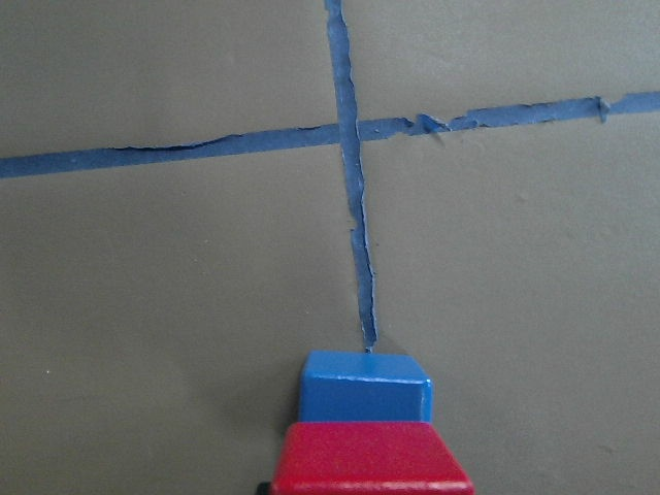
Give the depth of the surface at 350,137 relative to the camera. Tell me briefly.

The surface at 350,137 is at a depth of 23.4 cm.

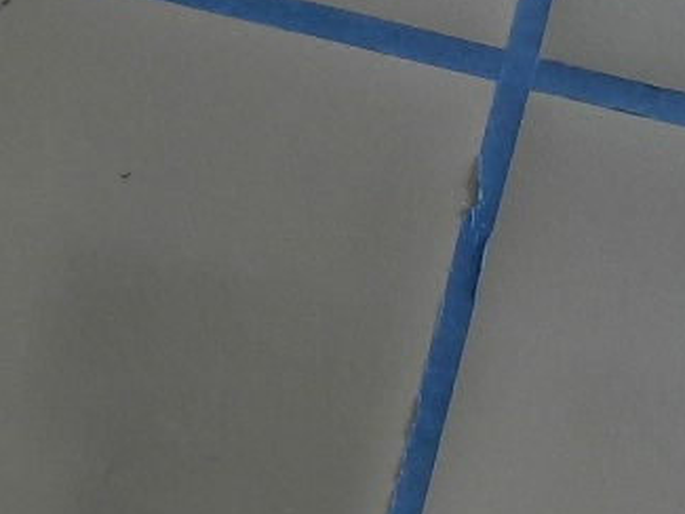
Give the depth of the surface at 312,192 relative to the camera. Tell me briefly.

The surface at 312,192 is at a depth of 30.9 cm.

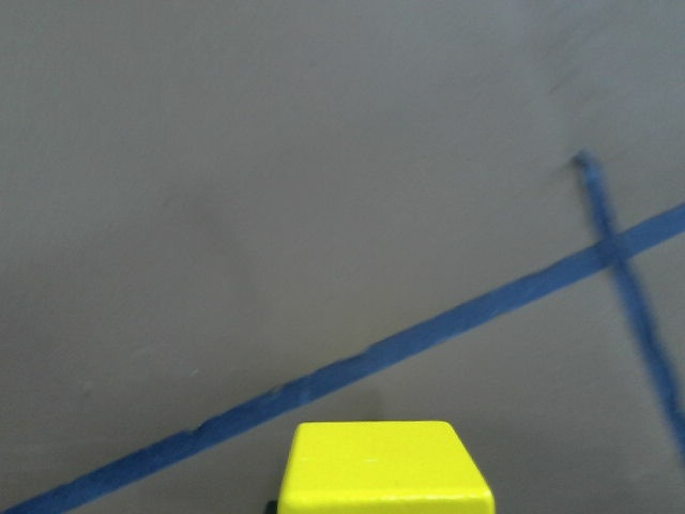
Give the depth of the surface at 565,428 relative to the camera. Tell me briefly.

The surface at 565,428 is at a depth of 18.3 cm.

